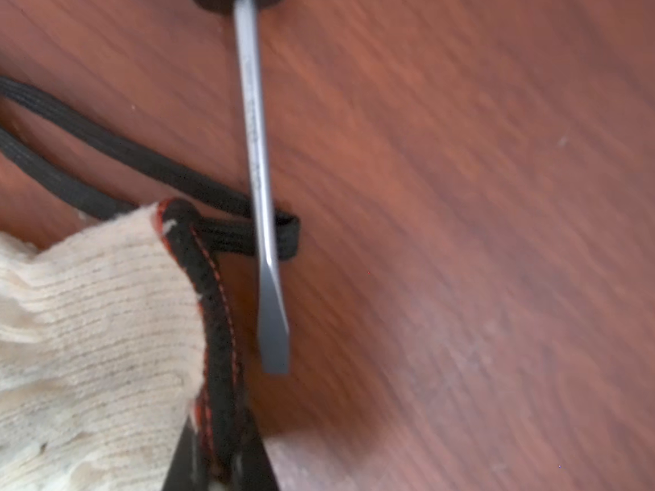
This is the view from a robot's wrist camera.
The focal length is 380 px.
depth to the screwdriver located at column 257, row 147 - 75 mm
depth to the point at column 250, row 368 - 93 mm
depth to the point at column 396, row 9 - 83 mm
